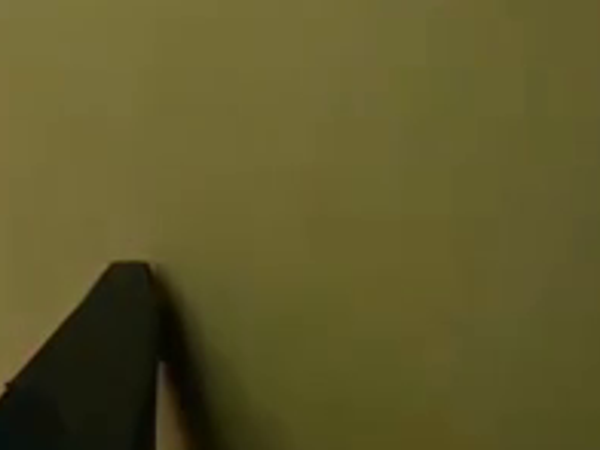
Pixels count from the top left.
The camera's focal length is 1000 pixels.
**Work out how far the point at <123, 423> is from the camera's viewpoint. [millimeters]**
Its depth is about 68 mm.

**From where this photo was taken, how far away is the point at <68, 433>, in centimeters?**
It's roughly 6.5 cm from the lens.

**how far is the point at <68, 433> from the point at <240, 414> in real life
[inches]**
0.6 in or so.

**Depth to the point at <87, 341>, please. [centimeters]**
The camera is 8.1 cm from the point at <87, 341>.

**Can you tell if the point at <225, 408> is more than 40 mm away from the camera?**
yes

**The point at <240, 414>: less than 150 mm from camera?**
yes

